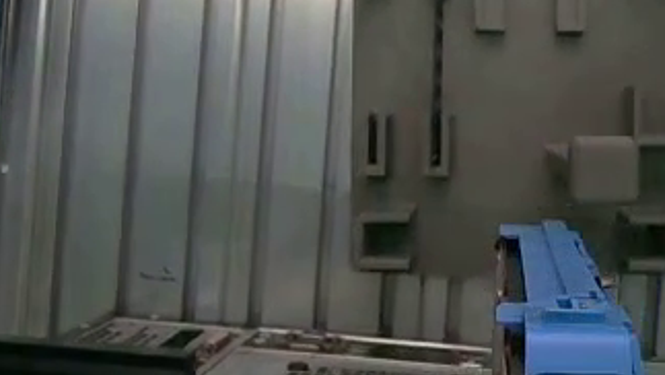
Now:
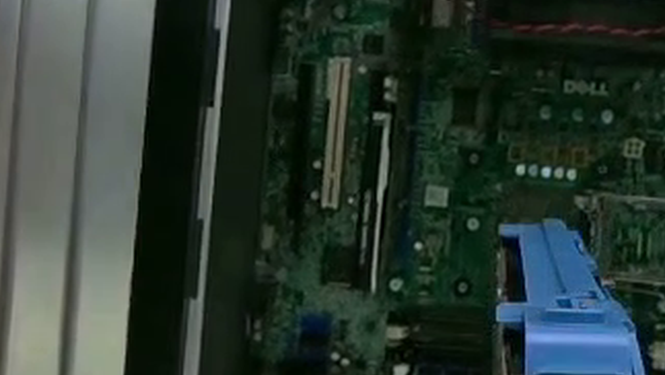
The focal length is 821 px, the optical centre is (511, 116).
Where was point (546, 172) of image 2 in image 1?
out of view
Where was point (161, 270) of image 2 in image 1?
out of view
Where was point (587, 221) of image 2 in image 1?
out of view
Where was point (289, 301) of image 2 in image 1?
out of view
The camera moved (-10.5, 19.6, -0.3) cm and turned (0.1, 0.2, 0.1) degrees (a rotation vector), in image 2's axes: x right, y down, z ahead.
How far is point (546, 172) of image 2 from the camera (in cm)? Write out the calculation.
Match in image 1: out of view, so can't triangulate
Estimated depth ≈ 46.9 cm
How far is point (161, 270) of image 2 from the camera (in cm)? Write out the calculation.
Match in image 1: out of view, so can't triangulate
Estimated depth ≈ 31.6 cm
